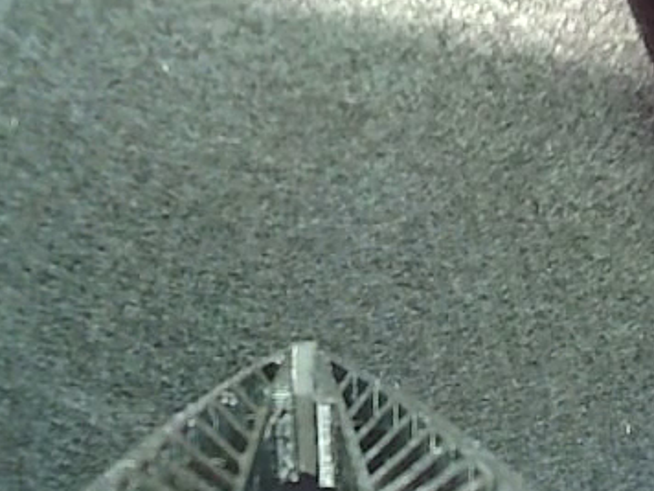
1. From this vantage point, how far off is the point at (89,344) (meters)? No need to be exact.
Its depth is about 0.15 meters.
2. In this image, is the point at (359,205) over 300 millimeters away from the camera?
no
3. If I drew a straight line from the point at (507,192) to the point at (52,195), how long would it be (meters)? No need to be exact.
They're about 0.08 meters apart.
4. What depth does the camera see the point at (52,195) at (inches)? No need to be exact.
Somewhere near 6 inches.
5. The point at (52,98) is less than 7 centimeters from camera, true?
no
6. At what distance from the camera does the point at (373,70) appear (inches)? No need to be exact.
I'd estimate 6 inches.
